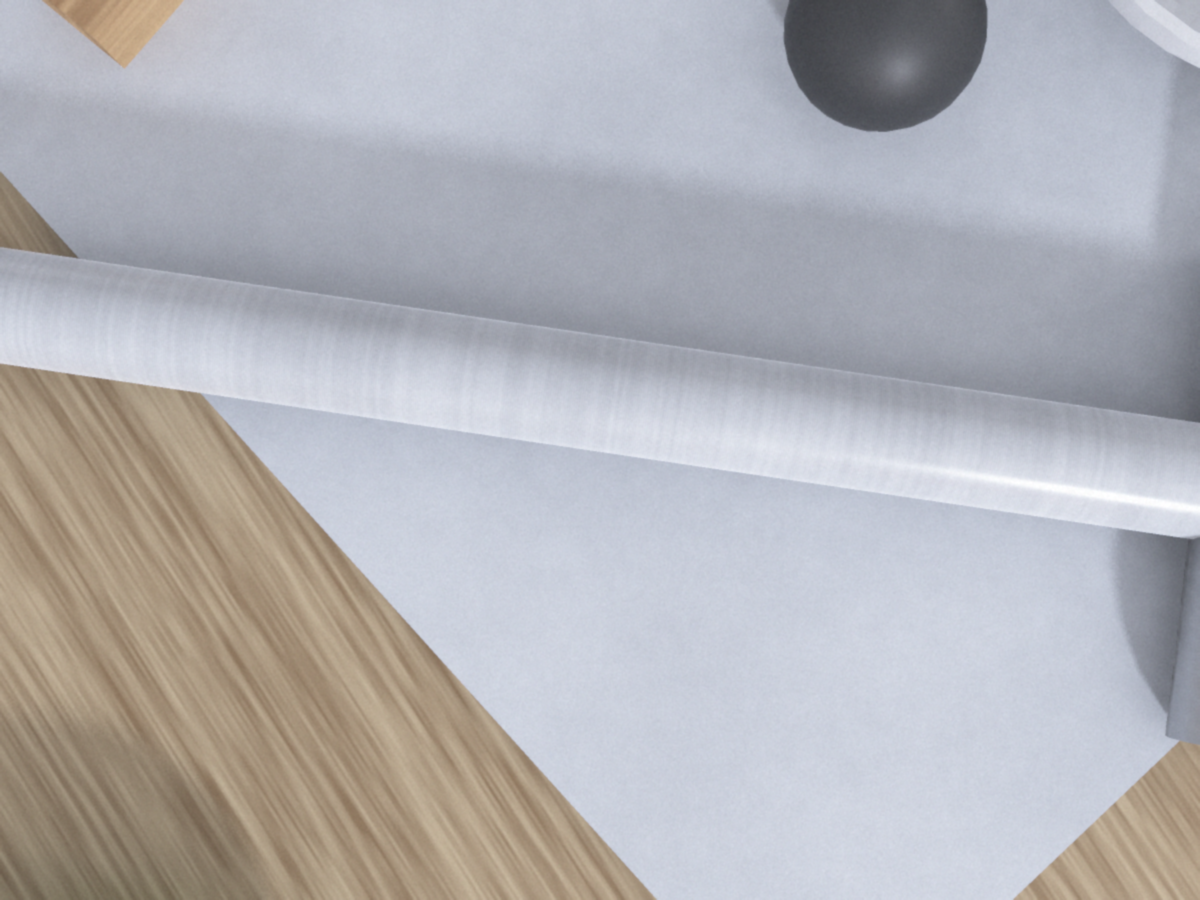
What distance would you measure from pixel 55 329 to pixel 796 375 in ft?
0.509

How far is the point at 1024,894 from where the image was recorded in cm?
32.4

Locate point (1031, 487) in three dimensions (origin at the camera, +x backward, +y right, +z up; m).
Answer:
(-0.304, 0.090, -0.008)

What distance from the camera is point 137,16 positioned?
324 millimetres

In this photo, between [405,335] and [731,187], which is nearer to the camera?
[405,335]

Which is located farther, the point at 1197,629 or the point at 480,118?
the point at 480,118

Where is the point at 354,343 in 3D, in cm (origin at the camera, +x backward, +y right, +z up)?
(-30.4, -5.1, 2.2)

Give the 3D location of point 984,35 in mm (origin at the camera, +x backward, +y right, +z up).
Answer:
(-304, 80, 86)

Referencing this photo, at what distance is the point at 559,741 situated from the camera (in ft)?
1.062

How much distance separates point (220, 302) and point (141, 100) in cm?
6.1

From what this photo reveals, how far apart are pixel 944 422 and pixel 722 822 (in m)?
0.100

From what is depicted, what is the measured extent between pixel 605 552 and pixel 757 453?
0.044m

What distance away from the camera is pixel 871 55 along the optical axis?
295 millimetres

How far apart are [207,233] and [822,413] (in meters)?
0.144

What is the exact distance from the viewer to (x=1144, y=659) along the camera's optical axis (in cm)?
32.5

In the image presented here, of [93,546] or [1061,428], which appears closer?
[1061,428]

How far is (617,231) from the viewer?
332mm

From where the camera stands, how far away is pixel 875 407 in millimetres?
304

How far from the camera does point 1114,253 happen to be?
13.04 inches

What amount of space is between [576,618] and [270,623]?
0.069 meters

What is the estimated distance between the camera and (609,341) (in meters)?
0.310
